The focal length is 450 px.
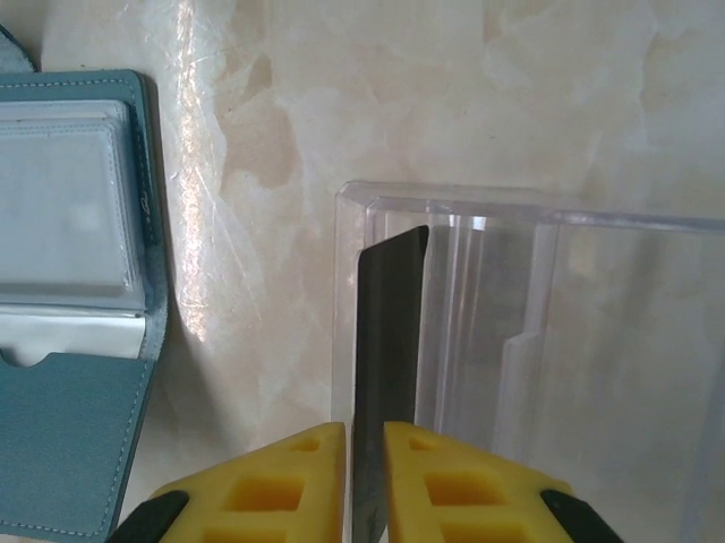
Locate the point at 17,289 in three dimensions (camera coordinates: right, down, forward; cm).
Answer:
(-12.4, 0.5, 15.8)

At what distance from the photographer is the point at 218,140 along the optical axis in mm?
146

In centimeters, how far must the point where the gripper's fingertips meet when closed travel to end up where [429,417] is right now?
6.6

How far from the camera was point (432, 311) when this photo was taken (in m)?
0.146

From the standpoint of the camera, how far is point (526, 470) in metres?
0.069

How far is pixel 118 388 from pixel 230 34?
0.122m

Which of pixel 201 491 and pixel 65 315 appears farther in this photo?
pixel 65 315

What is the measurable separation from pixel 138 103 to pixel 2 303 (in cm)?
9.3

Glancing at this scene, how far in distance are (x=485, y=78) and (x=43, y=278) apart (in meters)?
0.161

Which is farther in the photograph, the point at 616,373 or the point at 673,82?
the point at 616,373

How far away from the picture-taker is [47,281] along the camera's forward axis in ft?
0.508

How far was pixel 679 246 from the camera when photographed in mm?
129

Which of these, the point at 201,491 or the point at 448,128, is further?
the point at 448,128

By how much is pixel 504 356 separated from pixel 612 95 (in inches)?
3.28

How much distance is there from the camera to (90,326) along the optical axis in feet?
0.529

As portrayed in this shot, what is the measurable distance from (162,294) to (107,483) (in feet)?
0.207

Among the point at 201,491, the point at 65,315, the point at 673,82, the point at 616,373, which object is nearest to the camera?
the point at 201,491

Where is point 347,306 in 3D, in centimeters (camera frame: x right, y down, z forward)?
(-0.5, 1.0, 15.1)

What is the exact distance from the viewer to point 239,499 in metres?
0.069

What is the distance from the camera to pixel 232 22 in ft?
0.448

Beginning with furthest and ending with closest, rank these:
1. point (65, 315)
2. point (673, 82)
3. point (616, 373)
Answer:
point (65, 315)
point (616, 373)
point (673, 82)

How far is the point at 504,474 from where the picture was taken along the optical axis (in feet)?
0.223

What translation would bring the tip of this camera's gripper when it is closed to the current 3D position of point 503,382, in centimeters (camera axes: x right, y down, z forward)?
(4.6, 0.0, 5.4)

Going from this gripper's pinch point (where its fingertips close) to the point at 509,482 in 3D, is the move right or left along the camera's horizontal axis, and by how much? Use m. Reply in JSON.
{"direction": "right", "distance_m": 0.021}

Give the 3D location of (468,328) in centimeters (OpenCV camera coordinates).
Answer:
(3.4, 1.7, 14.5)

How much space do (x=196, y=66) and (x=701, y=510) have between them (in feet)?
0.719

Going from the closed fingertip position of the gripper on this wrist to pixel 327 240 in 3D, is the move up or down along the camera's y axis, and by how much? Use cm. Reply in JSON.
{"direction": "up", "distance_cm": 4.7}
